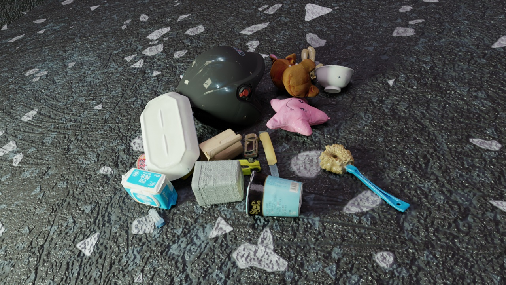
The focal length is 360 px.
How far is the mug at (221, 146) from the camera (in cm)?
98.7
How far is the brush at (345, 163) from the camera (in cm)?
87.1
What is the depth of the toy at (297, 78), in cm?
112.3
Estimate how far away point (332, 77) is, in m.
1.09
